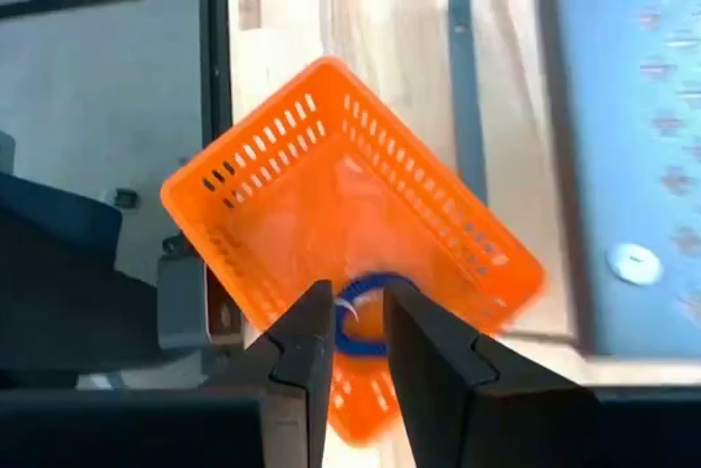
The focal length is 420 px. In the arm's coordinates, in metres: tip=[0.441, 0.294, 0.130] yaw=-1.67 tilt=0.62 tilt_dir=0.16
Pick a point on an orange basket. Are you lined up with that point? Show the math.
Orange basket: at (342, 234)
Where the gripper would land if it went straight down: (387, 319)
Error right in the image ≈ -0.025 m
Error up in the image ≈ 0.048 m
Image right, in the arm's axes = (cos(yaw), sin(yaw)) = (cos(-1.67), sin(-1.67)) = (-0.099, -0.995)
Image up, in the arm's axes = (-sin(yaw), cos(yaw)) = (0.995, -0.099)
Move = error right × image right + error up × image up = -0.025 × (-0.099, -0.995) + 0.048 × (0.995, -0.099) = (0.050, 0.020) m
Target = tip + move = (0.441, 0.294) + (0.050, 0.020) = (0.491, 0.314) m
Length of the move = √(0.050² + 0.020²) = 0.054 m
Lined up (within 0.02 m)? 0.054 ≥ 0.02, so no
